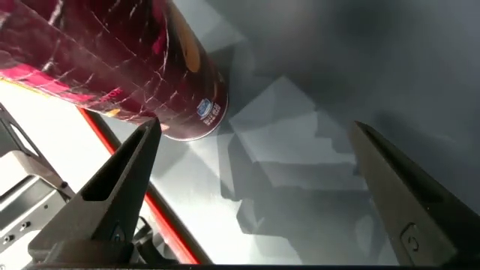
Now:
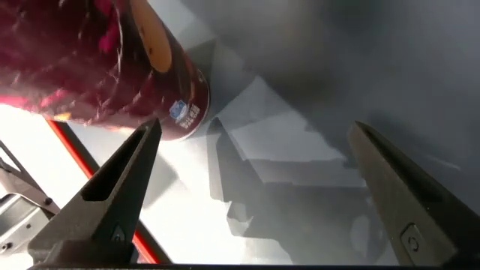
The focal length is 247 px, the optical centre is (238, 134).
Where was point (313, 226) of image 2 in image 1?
[320, 226]
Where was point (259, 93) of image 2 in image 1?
[271, 97]
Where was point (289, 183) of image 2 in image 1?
[297, 184]
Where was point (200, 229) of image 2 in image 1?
[212, 225]
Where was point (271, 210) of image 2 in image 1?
[280, 209]
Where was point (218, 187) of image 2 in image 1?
[230, 187]
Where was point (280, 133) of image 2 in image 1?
[290, 136]
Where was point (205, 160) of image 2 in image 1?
[217, 160]
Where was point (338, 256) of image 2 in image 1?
[343, 255]
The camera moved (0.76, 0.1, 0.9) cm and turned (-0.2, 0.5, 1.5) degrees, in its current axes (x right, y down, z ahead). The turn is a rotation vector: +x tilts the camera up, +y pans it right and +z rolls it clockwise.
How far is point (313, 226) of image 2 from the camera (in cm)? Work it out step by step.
Same point in image 1: (320, 226)
Lens distortion: small
With the camera's turn undone = (320, 226) rotated by (0.2, -0.5, -1.5) degrees = (320, 223)
Parallax in x = 320 - 313 = 7 px, too small to triangulate
Depth by eye ≈ 17.0 cm
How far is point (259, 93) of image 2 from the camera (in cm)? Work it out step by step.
Same point in image 1: (271, 97)
Lens distortion: small
With the camera's turn undone = (271, 97) rotated by (0.2, -0.5, -1.5) degrees = (268, 95)
Parallax in x = 268 - 259 = 9 px, too small to triangulate
Depth by eye ≈ 19.2 cm
